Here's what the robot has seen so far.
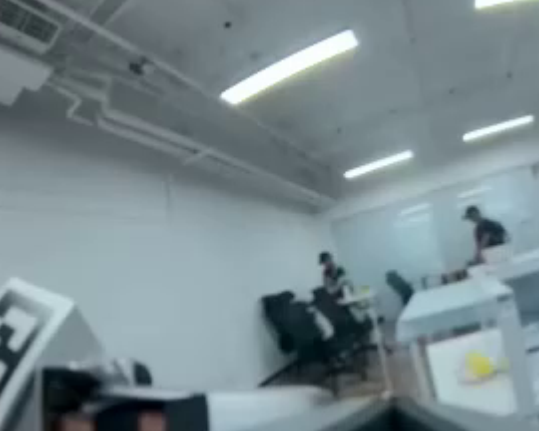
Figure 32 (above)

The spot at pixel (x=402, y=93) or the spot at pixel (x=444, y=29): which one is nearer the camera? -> the spot at pixel (x=444, y=29)
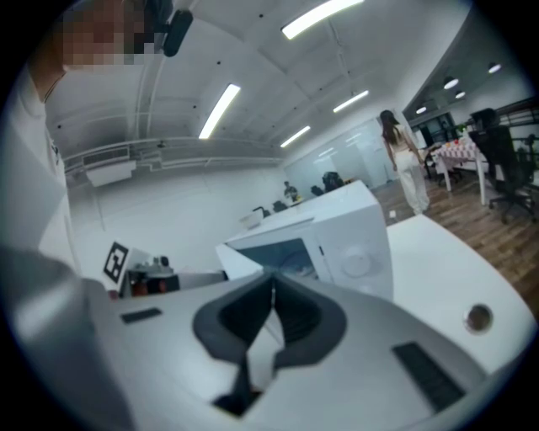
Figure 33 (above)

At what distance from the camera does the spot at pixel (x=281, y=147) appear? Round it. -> 18 feet
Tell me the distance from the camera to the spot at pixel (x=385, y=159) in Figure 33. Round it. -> 11 feet
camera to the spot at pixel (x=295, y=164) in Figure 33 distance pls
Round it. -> 17 feet
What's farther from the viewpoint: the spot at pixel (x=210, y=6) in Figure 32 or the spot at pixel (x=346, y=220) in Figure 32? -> the spot at pixel (x=346, y=220) in Figure 32
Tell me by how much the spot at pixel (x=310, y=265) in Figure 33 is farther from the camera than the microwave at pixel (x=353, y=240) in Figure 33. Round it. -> 1 foot
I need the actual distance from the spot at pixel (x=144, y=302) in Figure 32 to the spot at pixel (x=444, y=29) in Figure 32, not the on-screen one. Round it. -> 14 feet
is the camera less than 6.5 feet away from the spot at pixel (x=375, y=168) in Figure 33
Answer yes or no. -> no
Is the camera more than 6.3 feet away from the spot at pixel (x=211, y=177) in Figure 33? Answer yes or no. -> yes
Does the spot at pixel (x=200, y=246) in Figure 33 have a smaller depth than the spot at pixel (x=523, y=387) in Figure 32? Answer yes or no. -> no
